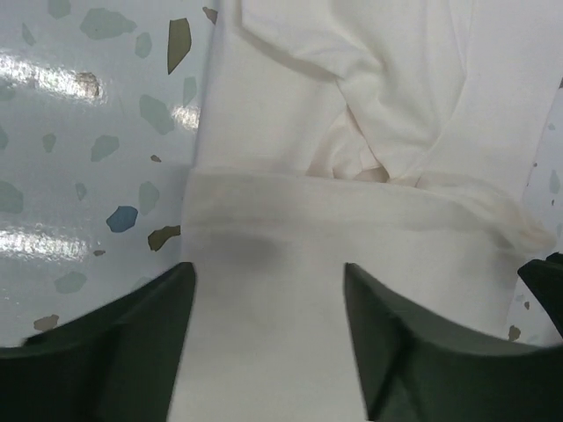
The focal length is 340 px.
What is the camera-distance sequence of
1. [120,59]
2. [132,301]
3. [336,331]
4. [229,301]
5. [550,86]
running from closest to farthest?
[132,301], [120,59], [229,301], [336,331], [550,86]

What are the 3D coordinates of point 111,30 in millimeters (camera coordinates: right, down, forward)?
(-80, -84, 155)

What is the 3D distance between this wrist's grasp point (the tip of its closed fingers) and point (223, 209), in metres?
0.06

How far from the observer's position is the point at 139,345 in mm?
90

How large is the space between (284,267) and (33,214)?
0.13m

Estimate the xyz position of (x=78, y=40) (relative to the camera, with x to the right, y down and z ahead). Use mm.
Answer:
(-93, -77, 151)

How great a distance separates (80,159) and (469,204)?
0.839ft

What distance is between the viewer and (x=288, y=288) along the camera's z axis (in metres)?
0.21

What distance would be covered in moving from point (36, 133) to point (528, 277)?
0.28 m

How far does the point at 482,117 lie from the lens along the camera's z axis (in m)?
0.25

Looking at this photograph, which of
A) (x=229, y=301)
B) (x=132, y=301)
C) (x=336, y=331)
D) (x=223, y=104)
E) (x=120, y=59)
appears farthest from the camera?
(x=336, y=331)

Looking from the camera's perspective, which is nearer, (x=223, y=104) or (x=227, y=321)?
(x=223, y=104)

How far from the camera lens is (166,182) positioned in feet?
0.58

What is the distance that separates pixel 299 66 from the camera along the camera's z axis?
0.19 metres

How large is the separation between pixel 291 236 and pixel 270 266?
0.02m

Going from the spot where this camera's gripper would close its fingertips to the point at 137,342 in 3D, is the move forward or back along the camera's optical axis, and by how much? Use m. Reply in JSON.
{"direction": "back", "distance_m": 0.059}

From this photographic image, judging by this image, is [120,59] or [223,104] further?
[223,104]

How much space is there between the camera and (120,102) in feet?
0.53

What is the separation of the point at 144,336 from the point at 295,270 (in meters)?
0.13

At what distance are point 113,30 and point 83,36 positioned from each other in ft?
0.04

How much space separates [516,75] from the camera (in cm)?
25.0

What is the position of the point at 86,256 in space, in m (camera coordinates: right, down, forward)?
(-0.100, 0.021, 0.170)

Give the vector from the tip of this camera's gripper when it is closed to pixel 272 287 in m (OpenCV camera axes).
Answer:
(-0.001, 0.021, 0.063)

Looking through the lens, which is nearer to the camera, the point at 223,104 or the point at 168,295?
the point at 168,295

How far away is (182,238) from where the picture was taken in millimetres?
185

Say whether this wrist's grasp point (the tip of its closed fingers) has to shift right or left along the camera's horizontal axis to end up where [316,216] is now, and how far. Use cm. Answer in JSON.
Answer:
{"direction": "right", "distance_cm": 2.6}

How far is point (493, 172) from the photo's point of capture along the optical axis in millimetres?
261
